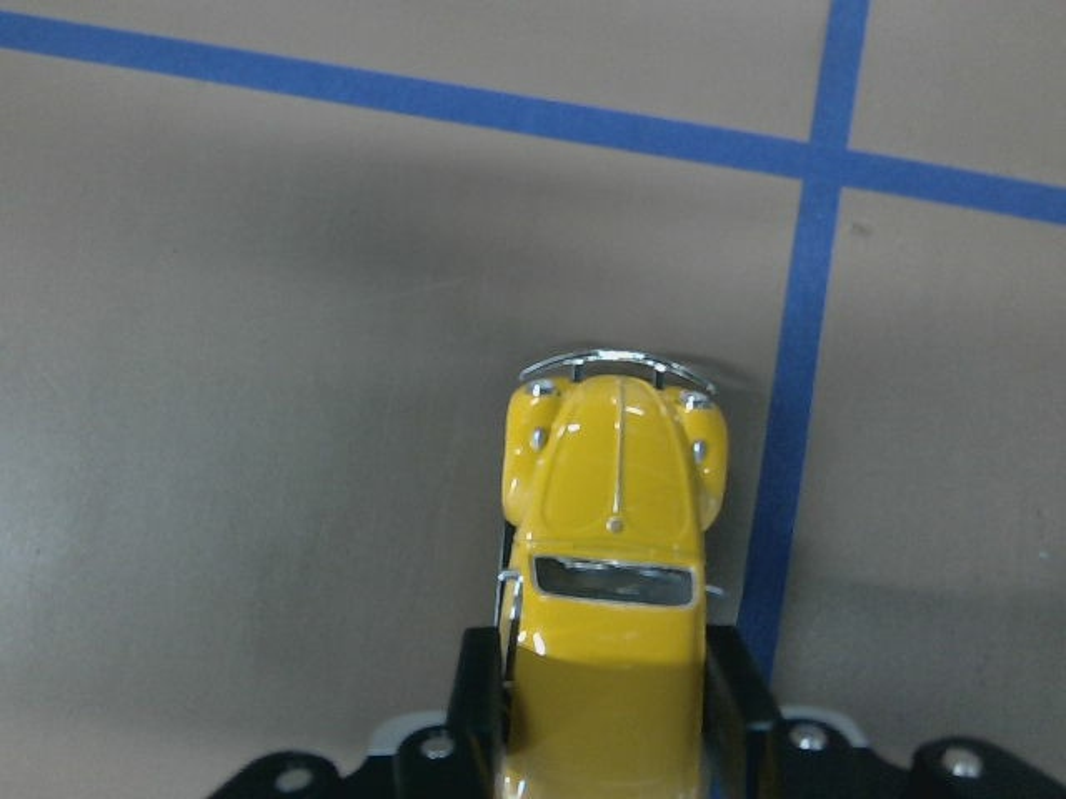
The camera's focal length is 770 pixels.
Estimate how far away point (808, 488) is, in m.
0.193
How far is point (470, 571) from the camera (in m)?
0.192
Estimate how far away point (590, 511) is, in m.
0.147
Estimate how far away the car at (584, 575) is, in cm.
14.7
